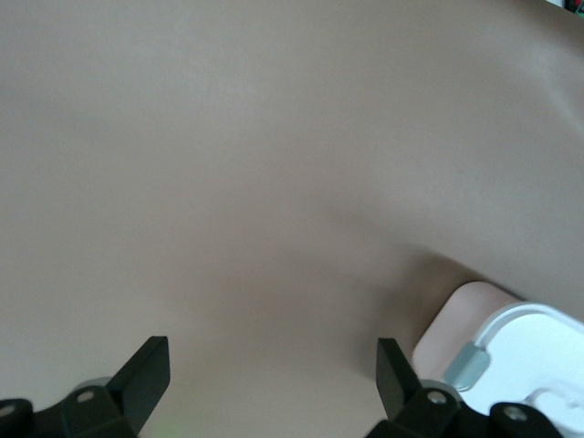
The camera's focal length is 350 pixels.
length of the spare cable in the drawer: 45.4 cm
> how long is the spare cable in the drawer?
45.4 cm
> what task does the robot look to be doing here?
unclear, maybe approaching a container
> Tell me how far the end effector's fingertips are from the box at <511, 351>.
0.415 m.
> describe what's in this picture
Two black gripper fingers over a plain beige surface, with a pale pink and white container with a grey latch-like tab at the lower right.
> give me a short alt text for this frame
Black gripper fingers near a pink and white container
